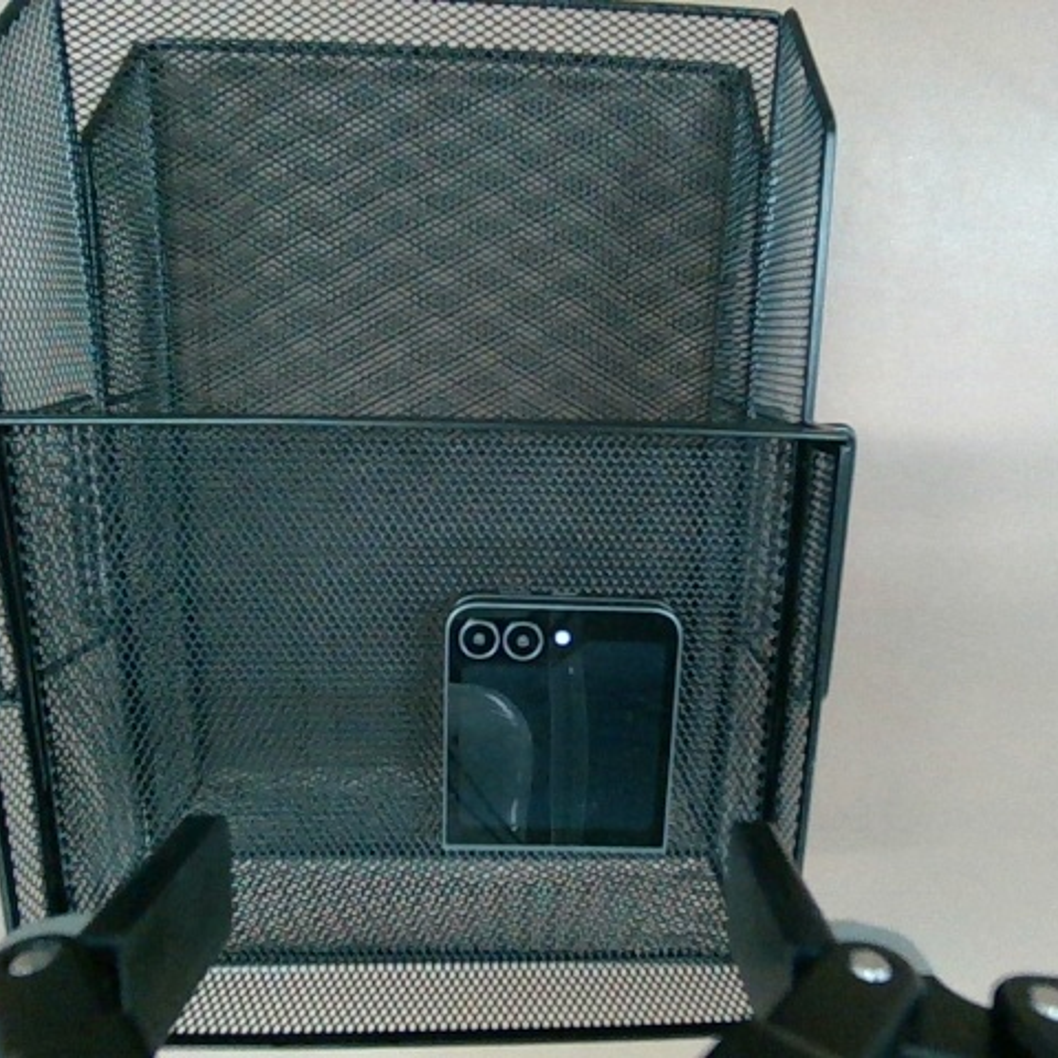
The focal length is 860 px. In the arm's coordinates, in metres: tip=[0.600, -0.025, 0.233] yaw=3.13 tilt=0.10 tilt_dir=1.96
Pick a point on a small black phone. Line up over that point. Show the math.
Small black phone: pixel (560, 684)
Spot straight below the gripper: (491, 662)
Error right in the image ≈ 0.021 m
Error up in the image ≈ -0.008 m
Image right, in the arm's axes = (cos(yaw), sin(yaw)) = (cos(3.13), sin(3.13)) = (-1.000, 0.012)
Image up, in the arm's axes = (-sin(yaw), cos(yaw)) = (-0.012, -1.000)
Move = error right × image right + error up × image up = 0.021 × (-1.000, 0.012) + (-0.008) × (-0.012, -1.000) = (-0.021, 0.008) m
Target = tip + move = (0.600, -0.025) + (-0.021, 0.008) = (0.579, -0.017) m
Distance to move = √((-0.021)² + 0.008²) = 0.022 m
Already lined up (within 0.02 m)? 0.022 ≥ 0.02, so no
